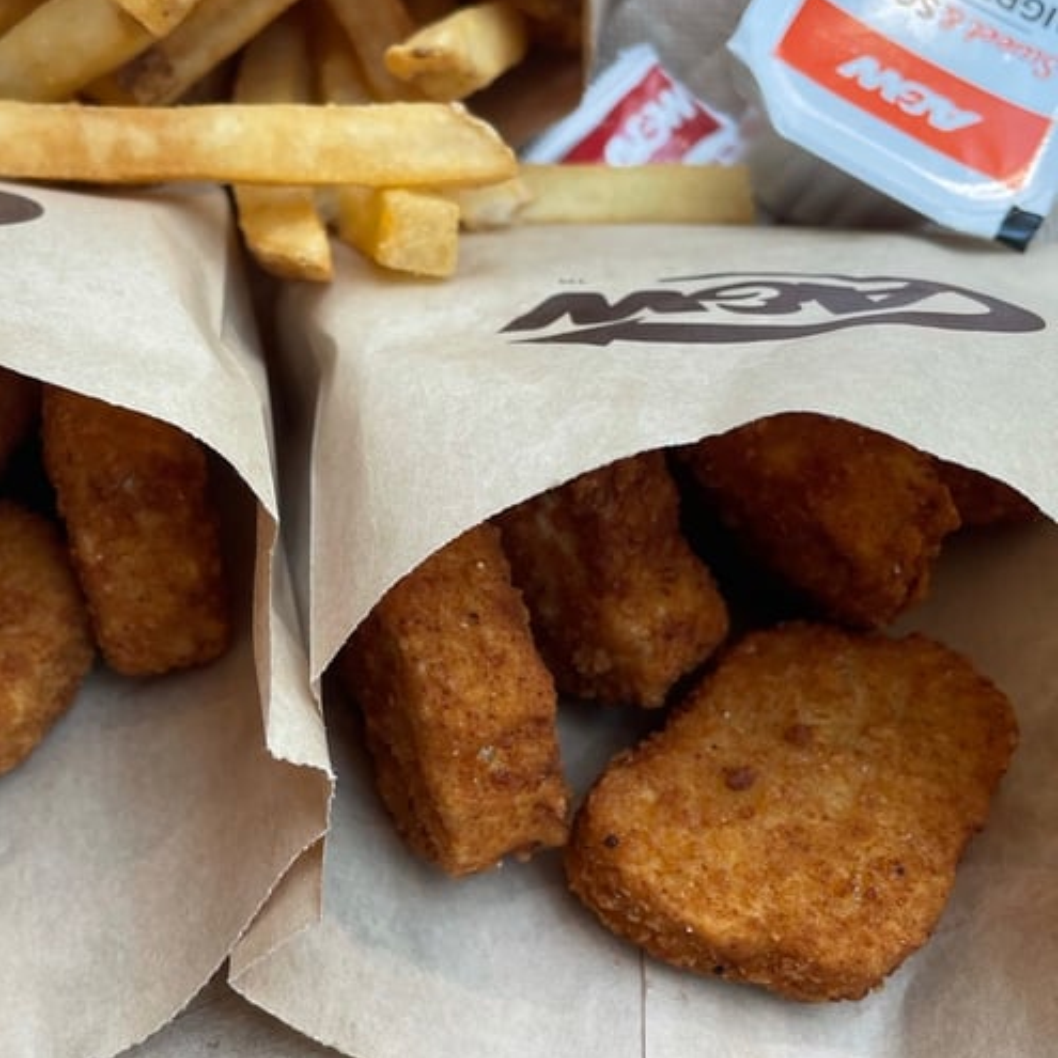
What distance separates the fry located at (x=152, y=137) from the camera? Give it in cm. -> About 26.9 cm
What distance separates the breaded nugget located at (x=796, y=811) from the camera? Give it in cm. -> About 26.2 cm
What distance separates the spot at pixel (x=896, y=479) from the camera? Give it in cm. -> About 27.1 cm
